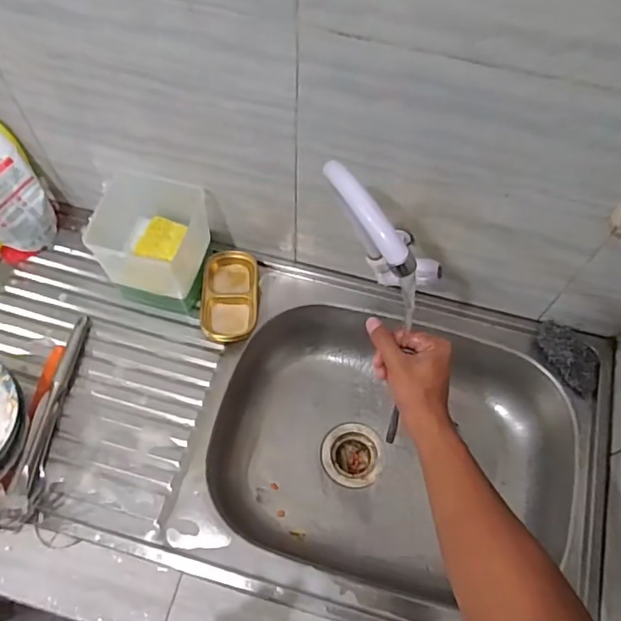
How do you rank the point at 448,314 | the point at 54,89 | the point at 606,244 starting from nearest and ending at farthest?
the point at 606,244 < the point at 54,89 < the point at 448,314

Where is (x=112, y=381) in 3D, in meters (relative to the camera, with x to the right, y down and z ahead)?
(-0.295, 0.109, 0.787)

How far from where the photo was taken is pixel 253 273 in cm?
85.2

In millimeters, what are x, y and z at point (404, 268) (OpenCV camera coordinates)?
(83, -35, 478)

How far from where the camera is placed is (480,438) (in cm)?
90.7

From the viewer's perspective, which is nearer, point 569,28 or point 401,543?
point 569,28

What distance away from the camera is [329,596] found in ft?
2.123

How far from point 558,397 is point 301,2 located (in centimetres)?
62.9

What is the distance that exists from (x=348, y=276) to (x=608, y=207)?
1.228 ft

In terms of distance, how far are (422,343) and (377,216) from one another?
177mm

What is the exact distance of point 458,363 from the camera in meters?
0.951

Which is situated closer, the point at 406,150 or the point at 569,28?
the point at 569,28

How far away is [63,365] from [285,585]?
44.1 centimetres

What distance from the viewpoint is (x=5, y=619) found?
50.07 inches

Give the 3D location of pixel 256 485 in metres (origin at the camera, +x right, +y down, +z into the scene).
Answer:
(-0.085, 0.279, 0.826)

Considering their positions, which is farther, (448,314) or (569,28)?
(448,314)

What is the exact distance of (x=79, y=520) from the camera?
27.10 inches

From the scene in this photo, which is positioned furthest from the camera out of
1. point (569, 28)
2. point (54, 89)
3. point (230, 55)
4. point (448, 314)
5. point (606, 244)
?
point (448, 314)

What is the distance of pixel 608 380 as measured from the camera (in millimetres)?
799

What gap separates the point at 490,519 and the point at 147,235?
0.623 metres

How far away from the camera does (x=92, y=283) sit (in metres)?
0.874

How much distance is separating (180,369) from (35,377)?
206 millimetres

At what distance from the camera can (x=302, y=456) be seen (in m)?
0.860
